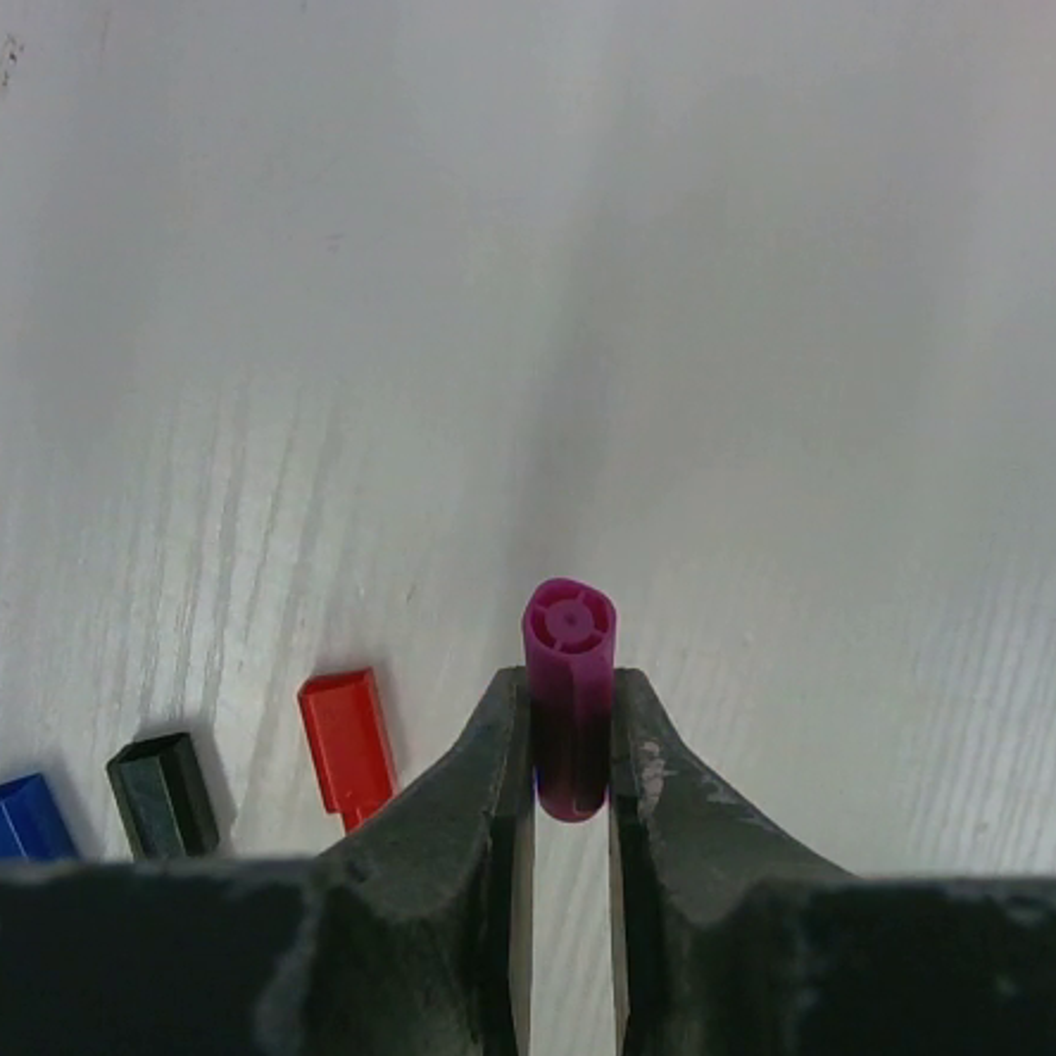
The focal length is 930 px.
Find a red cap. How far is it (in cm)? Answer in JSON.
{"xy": [346, 745], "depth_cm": 17.0}
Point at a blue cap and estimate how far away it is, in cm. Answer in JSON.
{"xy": [15, 819], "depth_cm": 16.3}
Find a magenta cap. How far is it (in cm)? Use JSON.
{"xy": [569, 638], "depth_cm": 11.7}
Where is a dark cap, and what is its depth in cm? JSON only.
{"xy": [165, 795], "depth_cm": 16.5}
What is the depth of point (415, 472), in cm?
17.3
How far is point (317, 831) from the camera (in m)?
0.180
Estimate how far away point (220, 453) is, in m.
0.168
